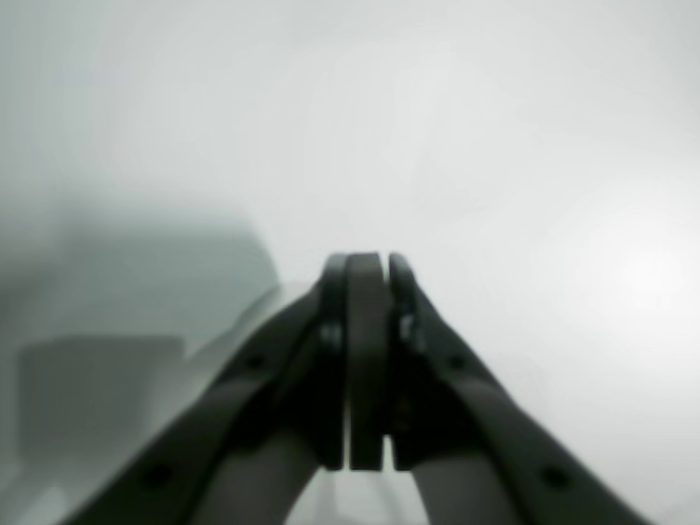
### If I'm looking through this camera, how far away is the spot at [119, 412]?
158 millimetres.

### Does the spot at [327, 46] fall at a range of less than 290 millimetres from the camera? True or false?
True.

### I want to know how far the spot at [146, 405] is from the camera.
157 millimetres.

### Give the depth of the spot at [171, 113] relative to the camera.
148 millimetres.

### How much distance separates the camera from the spot at [628, 43]?
152 millimetres.

